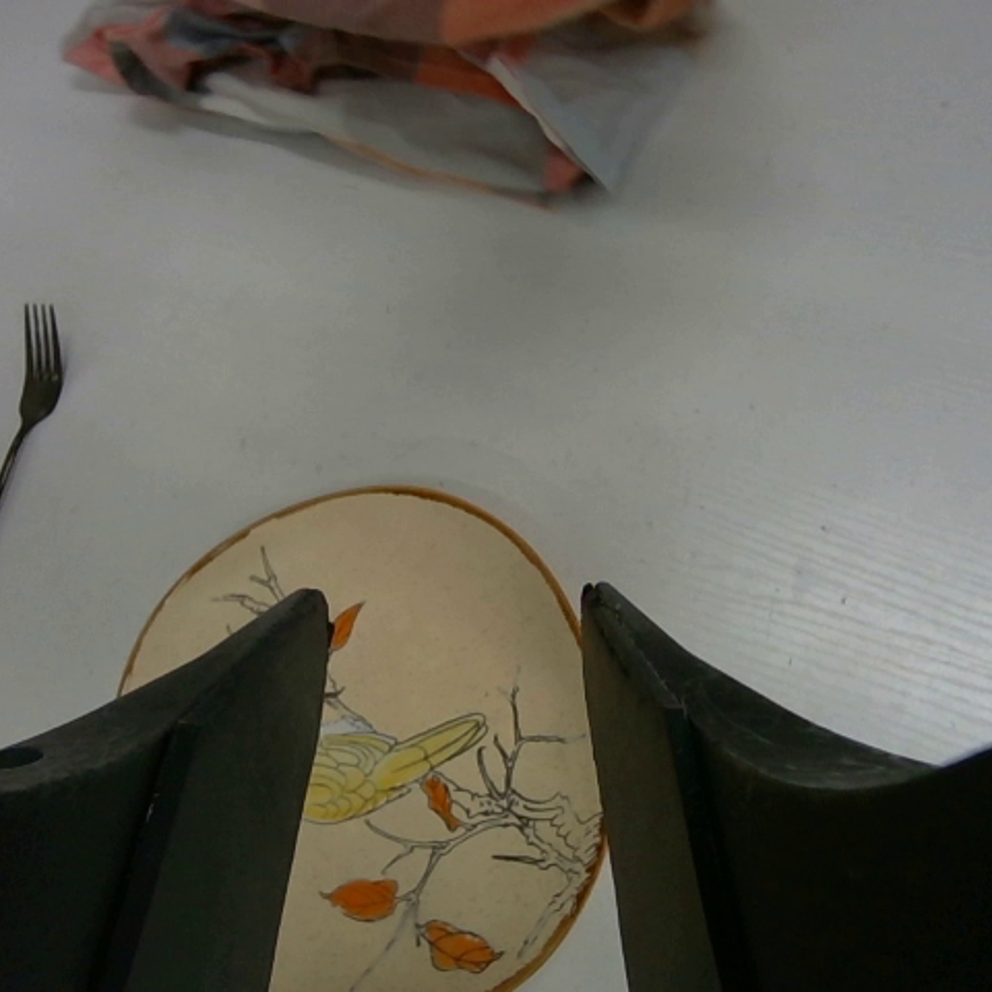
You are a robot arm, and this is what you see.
How far would the fingers have to move in a straight line to touch the plate at 447,858?
(a) 0.325 m
(b) 0.175 m
b
How far to the left or right of where the gripper is pointing is the cloth at 503,94, in m?
Right by 0.017 m
What's the forward offset of the cloth at 503,94 from the fingertips along the tool axis?
(a) 0.321 m
(b) 0.531 m
(c) 0.194 m
(d) 0.878 m
a
